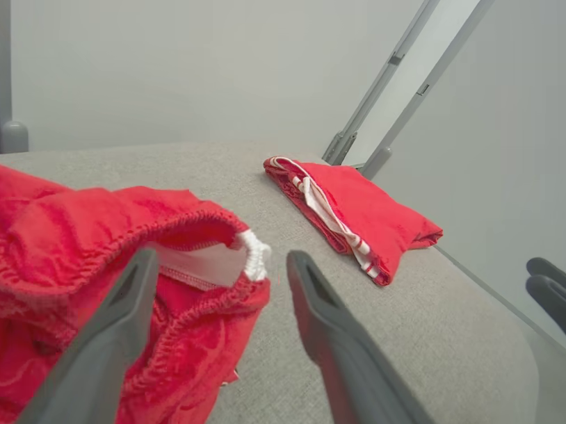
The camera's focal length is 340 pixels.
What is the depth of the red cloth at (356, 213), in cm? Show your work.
Actual size: about 17.0 cm
Edge pixels: (289, 158), (403, 252)
Apparent size = sqrt((403 - 289)^2 + (252 - 158)^2) = 148 px
Depth = focal length * actual size / apparent size = 340 * 17.0 / 148 = 39.1 cm
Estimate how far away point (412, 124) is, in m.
1.098
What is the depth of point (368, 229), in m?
0.386
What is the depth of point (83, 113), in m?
0.608
